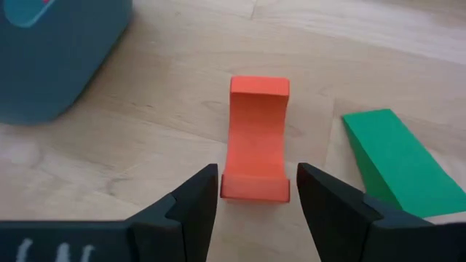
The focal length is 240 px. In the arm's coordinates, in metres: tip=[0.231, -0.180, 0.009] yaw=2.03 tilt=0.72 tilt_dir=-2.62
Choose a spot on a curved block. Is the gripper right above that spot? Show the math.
Curved block: at (256, 138)
Spot straight below the gripper: (256, 173)
Gap right in the image ≈ 0.001 m
Gap up in the image ≈ 0.020 m
Image right, in the arm's axes = (cos(yaw), sin(yaw)) = (cos(2.03), sin(2.03)) = (-0.443, 0.896)
Image up, in the arm's axes = (-sin(yaw), cos(yaw)) = (-0.896, -0.443)
Move = gap right * image right + gap up * image up = 0.001 * (-0.443, 0.896) + 0.020 * (-0.896, -0.443) = (-0.018, -0.008) m
Goal = tip + move = (0.231, -0.180) + (-0.018, -0.008) = (0.213, -0.188) m
Distance to move = sqrt((-0.018)^2 + (-0.008)^2) = 0.01970 m
Lined up (within 0.02 m)? 0.01970 < 0.02, so yes
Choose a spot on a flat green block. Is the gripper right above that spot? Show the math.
Flat green block: at (397, 157)
Spot straight below the gripper: (256, 173)
Gap right in the image ≈ 0.070 m
Gap up in the image ≈ 0.008 m
Image right, in the arm's axes = (cos(yaw), sin(yaw)) = (cos(2.03), sin(2.03)) = (-0.443, 0.896)
Image up, in the arm's axes = (-sin(yaw), cos(yaw)) = (-0.896, -0.443)
Move = gap right * image right + gap up * image up = 0.070 * (-0.443, 0.896) + 0.008 * (-0.896, -0.443) = (-0.038, 0.059) m
Goal = tip + move = (0.231, -0.180) + (-0.038, 0.059) = (0.193, -0.121) m
Distance to move = sqrt((-0.038)^2 + 0.059^2) = 0.070 m
Lined up (within 0.02 m)? 0.070 >= 0.02, so no
